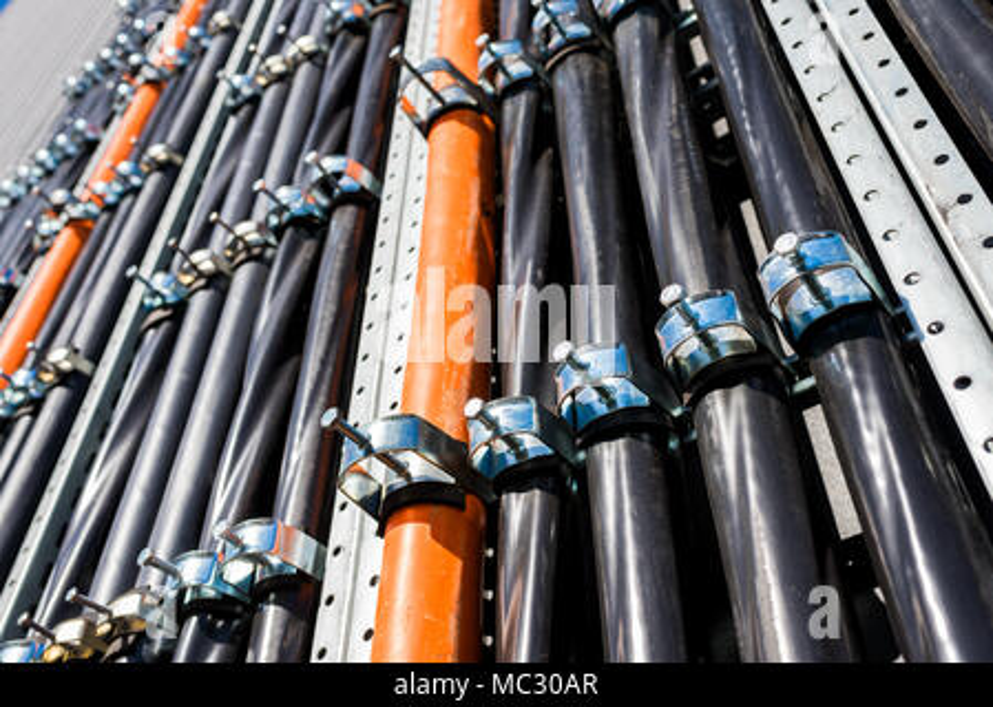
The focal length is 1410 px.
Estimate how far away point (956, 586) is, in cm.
58.5
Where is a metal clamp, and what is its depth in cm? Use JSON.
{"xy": [399, 460], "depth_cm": 77.1}
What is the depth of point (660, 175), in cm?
81.8
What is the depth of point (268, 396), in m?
0.969
